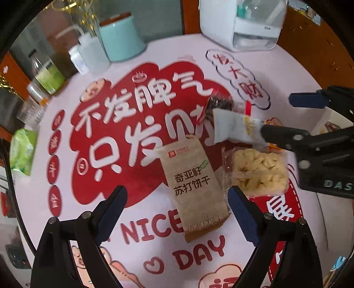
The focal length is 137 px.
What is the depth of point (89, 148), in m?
0.200
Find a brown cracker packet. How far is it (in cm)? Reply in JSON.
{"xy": [194, 188], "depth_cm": 15.3}
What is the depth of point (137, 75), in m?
0.255
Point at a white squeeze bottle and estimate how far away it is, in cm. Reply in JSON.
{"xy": [90, 51], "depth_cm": 21.8}
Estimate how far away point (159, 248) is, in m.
0.140
